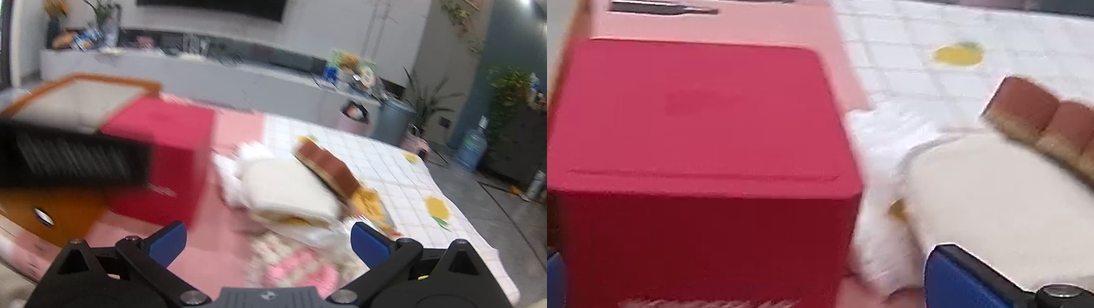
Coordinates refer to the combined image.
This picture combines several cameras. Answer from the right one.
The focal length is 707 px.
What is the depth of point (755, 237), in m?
0.25
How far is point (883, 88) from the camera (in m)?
0.56
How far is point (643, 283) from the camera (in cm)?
25.8
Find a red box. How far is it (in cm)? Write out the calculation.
Position in the image: (702, 214)
Opposite edges: (556, 214), (855, 220)
Size in pixels = sqrt((855 - 556)^2 + (220 - 214)^2) = 299 px
Actual size: about 10.7 cm
Depth = focal length * actual size / size in pixels = 707 * 10.7 / 299 = 25.3 cm
